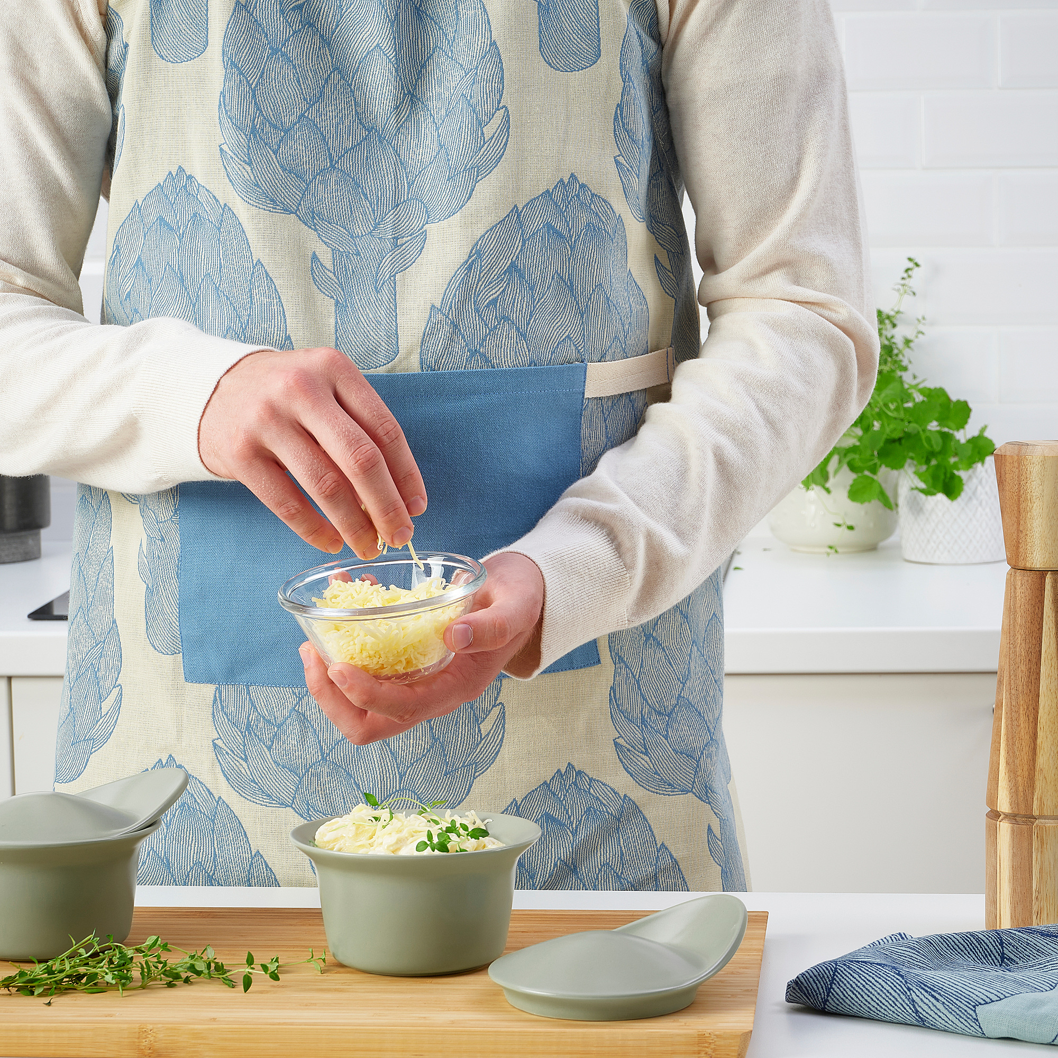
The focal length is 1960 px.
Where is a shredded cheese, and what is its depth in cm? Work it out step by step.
Position in the image: (404, 831)
Edge pixels: (317, 831), (501, 842)
Span in pixels = sqrt((501 - 317)^2 + (842 - 831)^2) = 184 px
True span: about 11.1 cm
Distance = focal length * true span / span in pixels = 1960 * 11.1 / 184 = 118.2 cm
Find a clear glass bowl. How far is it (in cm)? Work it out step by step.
Position in the image: (391, 625)
Edge pixels: (298, 621), (470, 606)
Span in pixels = sqrt((470 - 298)^2 + (621 - 606)^2) = 173 px
True span: about 10.6 cm
Distance = focal length * true span / span in pixels = 1960 * 10.6 / 173 = 120.1 cm
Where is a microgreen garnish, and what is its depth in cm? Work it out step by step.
Position in the image: (431, 818)
Edge pixels: (361, 795), (485, 837)
Span in pixels = sqrt((485 - 361)^2 + (837 - 795)^2) = 131 px
True span: about 7.8 cm
Distance = focal length * true span / span in pixels = 1960 * 7.8 / 131 = 116.7 cm
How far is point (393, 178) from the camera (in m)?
1.440
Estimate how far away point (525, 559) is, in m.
1.305
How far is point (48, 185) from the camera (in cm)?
147.4
